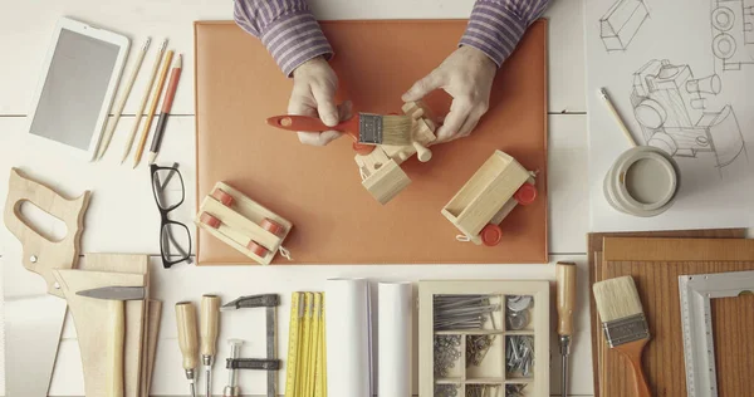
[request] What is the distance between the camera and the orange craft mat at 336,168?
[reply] 1.25 m
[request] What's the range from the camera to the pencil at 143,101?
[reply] 1.26 m
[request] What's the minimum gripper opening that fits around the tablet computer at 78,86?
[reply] 0.11 m
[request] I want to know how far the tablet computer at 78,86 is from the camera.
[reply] 1.26 m
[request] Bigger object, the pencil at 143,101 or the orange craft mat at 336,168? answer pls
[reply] The orange craft mat
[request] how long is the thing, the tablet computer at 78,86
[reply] 0.18 m
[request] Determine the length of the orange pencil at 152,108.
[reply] 0.18 m
